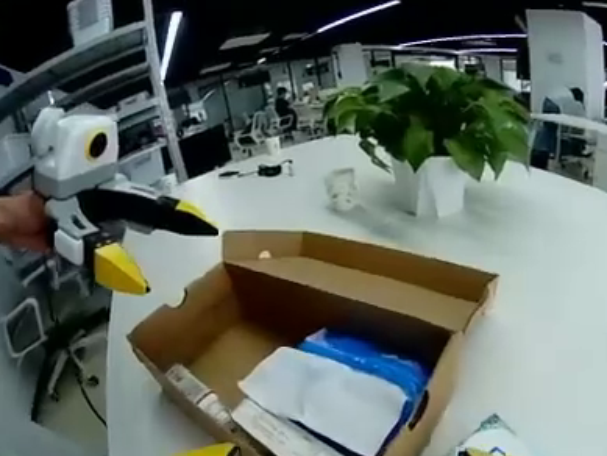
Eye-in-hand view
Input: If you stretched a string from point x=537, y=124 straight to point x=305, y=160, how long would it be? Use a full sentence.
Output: A straight line from point x=537, y=124 to point x=305, y=160 would be 3380 mm long.
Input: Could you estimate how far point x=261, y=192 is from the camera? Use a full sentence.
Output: The distance between the camera and point x=261, y=192 comes out to 986 mm.
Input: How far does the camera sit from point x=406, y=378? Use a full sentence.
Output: Looking through the camera, point x=406, y=378 is about 218 mm away.
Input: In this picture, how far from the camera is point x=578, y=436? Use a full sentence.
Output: The camera is separated from point x=578, y=436 by 166 mm.
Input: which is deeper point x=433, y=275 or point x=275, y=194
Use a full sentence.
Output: Depth comparison of point x=433, y=275 and point x=275, y=194: the farther is point x=275, y=194.
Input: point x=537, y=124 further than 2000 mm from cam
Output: yes
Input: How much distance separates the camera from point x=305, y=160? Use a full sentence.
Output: The distance between the camera and point x=305, y=160 comes out to 1316 mm.
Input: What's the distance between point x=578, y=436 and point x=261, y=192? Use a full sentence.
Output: From point x=578, y=436 to point x=261, y=192 it is 938 mm.
